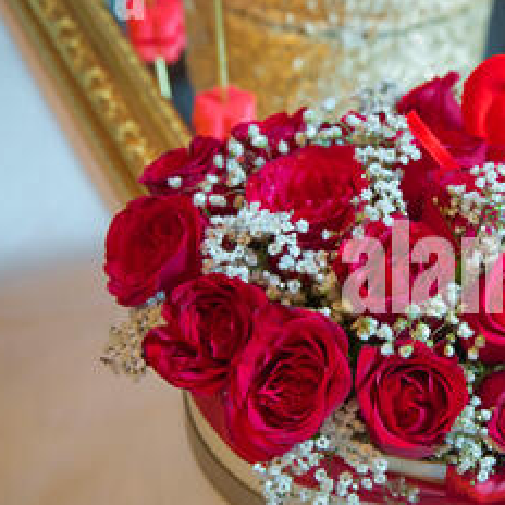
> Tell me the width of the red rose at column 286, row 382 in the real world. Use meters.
0.049 m.
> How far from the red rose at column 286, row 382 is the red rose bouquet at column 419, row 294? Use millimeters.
71 mm.
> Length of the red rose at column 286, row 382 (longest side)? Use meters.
0.071 m.
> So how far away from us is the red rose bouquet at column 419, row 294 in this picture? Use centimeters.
65.6 cm.
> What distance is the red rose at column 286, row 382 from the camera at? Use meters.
0.642 m.
